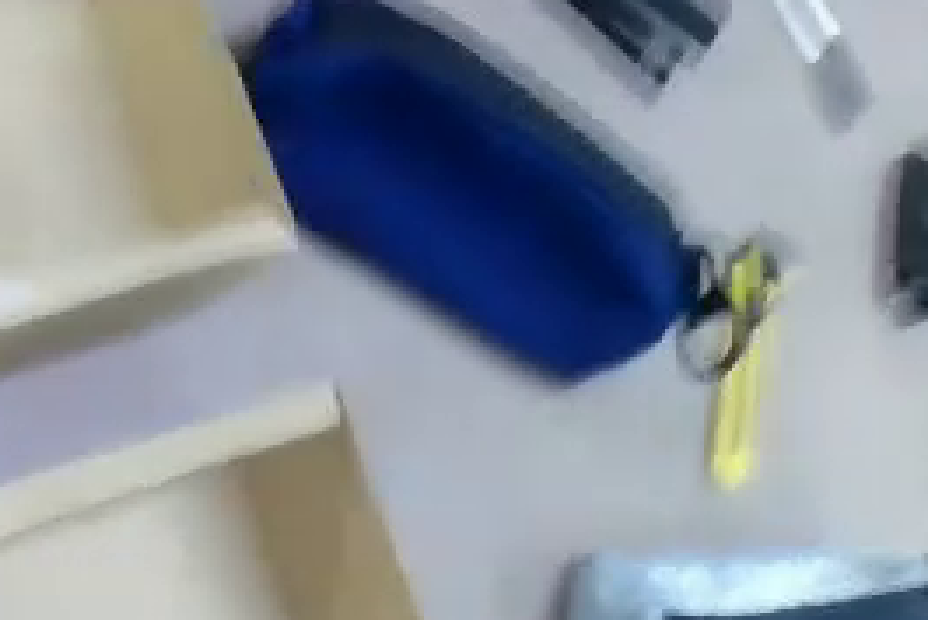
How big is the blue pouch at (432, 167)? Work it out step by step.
Real size ≈ 20.9 cm
Endpoints: (253, 48), (673, 328)
Size in the image = √((673 − 253)² + (328 − 48)²) = 505 px
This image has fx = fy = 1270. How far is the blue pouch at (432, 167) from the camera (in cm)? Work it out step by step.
Distance from the camera = focal length × real size ÷ size in the image = 1270 × 20.9 ÷ 505 = 52.6 cm
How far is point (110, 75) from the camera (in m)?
0.466
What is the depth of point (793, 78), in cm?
75.3
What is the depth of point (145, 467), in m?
0.358
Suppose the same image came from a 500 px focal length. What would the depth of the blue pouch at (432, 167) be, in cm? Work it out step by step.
Distance from the camera = focal length × real size ÷ size in the image = 500 × 20.9 ÷ 505 = 20.7 cm
